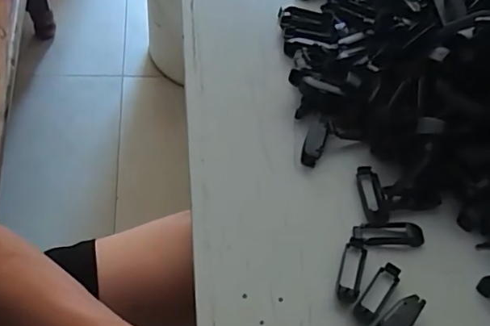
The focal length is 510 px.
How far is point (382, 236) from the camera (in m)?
0.403
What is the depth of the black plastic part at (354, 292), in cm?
38.6
